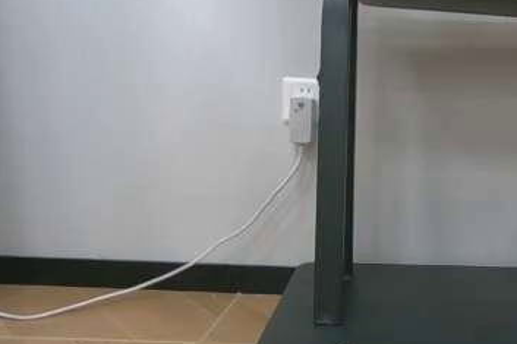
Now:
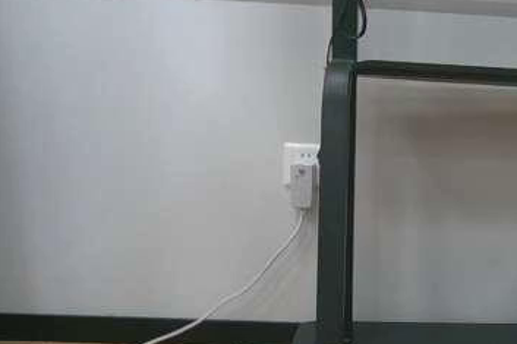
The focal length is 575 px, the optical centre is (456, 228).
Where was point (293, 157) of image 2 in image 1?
[292, 91]
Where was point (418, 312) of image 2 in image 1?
[420, 256]
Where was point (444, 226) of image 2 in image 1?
[447, 165]
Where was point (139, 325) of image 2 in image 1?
[132, 267]
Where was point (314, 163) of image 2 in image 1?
[313, 96]
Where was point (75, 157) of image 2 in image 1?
[68, 91]
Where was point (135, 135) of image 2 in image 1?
[130, 68]
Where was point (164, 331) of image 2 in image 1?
[158, 273]
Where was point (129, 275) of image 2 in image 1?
[124, 216]
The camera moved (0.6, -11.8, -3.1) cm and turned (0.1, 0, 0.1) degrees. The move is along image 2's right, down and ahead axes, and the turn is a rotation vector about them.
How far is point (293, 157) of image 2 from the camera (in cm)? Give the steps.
In image 1: (292, 91)
Lens distortion: small
With the camera's turn undone = (292, 91) rotated by (-0.1, 0, -0.1) degrees = (292, 92)
Disparity in y = 92 - 157 = -65 px
Pixels from centre = 92 - 228 = -136 px
Depth = (focal length * move down - pixels from centre * move ahead) / disparity = (575 * (-11.8) - (-136) * (-3.1)) / (-65) = (-6785 - 421.6) / (-65) = -7206.6 / (-65) = 110.9 cm
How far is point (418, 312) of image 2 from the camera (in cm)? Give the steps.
In image 1: (420, 256)
Lens distortion: small
With the camera's turn undone = (420, 256) rotated by (-0.1, 0, -0.1) degrees = (420, 257)
Disparity in y = 257 - 312 = -55 px
Pixels from centre = 257 - 228 = 29 px
Depth = (focal length * move down - pixels from centre * move ahead) / disparity = (575 * (-11.8) - 29 * (-3.1)) / (-55) = (-6785 - (-89.9)) / (-55) = -6695.1 / (-55) = 121.7 cm
